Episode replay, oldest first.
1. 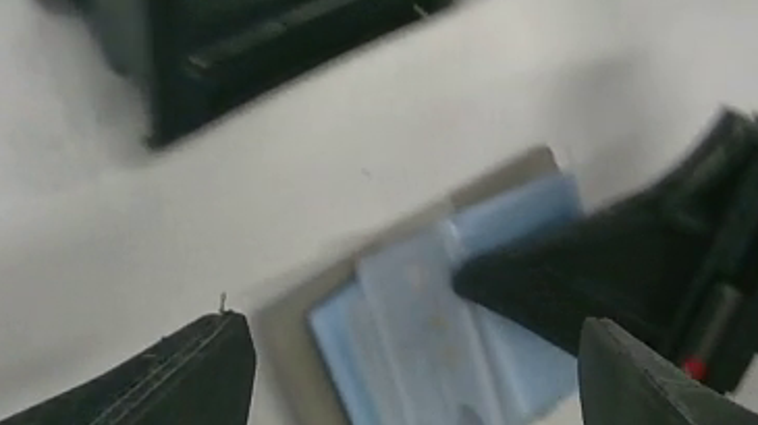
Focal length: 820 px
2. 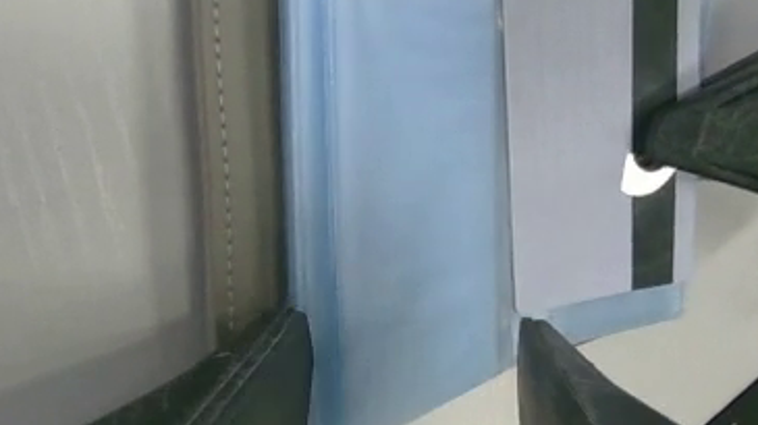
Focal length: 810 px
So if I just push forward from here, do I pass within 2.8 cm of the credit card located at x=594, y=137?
No
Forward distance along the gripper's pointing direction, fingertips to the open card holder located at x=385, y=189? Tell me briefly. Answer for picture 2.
3.3 cm in the pointing direction.
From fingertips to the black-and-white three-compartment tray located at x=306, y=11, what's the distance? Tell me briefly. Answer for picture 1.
12.0 cm from the fingertips.
